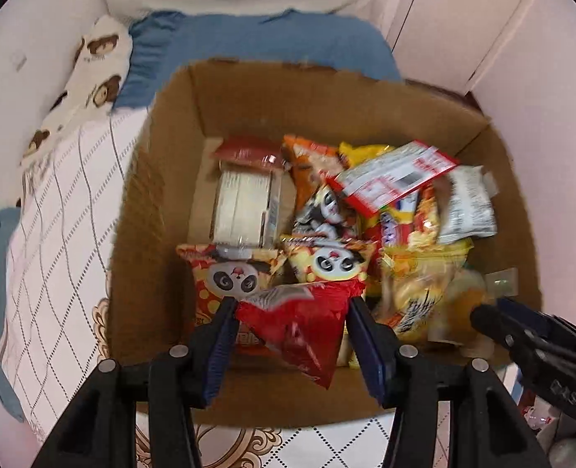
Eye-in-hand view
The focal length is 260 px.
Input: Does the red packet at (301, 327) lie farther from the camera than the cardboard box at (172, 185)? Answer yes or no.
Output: No.
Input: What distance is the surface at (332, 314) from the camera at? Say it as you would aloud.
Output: One hundred six millimetres.
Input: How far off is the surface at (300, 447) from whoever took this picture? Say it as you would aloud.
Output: Two hundred millimetres.
